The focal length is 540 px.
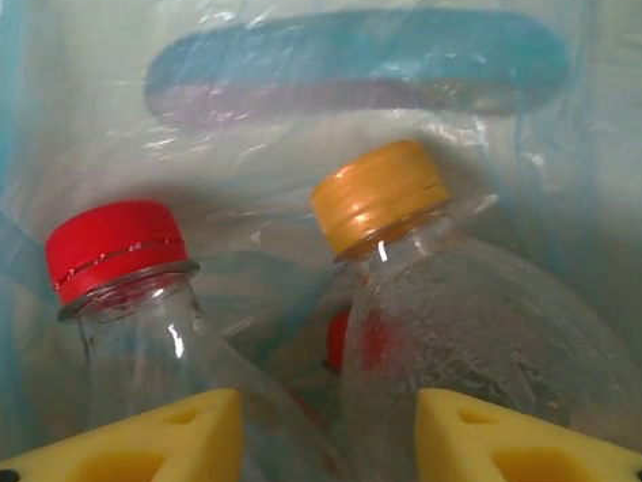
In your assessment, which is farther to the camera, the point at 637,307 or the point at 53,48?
the point at 637,307

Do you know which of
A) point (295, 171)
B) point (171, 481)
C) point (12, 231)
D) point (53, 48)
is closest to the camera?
point (171, 481)

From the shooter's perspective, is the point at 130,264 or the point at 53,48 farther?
the point at 130,264

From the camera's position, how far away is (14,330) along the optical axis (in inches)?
5.18

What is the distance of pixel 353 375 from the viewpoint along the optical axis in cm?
12.7

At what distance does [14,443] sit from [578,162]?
165 mm

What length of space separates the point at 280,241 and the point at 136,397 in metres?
0.056

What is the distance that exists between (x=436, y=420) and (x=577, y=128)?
0.254 feet

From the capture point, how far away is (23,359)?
0.455ft

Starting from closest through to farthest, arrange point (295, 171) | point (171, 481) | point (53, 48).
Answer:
point (171, 481)
point (53, 48)
point (295, 171)

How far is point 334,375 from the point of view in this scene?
7.13 inches

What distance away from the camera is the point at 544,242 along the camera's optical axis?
14.5 centimetres

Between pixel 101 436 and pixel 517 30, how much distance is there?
0.102m

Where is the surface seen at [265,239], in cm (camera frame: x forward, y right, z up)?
(15.2, -1.6, 0.0)

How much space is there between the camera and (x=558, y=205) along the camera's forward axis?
5.32 inches

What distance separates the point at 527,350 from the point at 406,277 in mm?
30

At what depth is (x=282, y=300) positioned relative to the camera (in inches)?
6.59

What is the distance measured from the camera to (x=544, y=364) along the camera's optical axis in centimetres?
11.6

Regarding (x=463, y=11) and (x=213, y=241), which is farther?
(x=213, y=241)

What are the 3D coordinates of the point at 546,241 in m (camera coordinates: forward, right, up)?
(0.144, 0.061, 0.000)

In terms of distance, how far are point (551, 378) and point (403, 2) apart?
84 mm

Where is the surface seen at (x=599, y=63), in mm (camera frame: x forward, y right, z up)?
(109, 58, 37)

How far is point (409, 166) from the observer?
11.8 centimetres
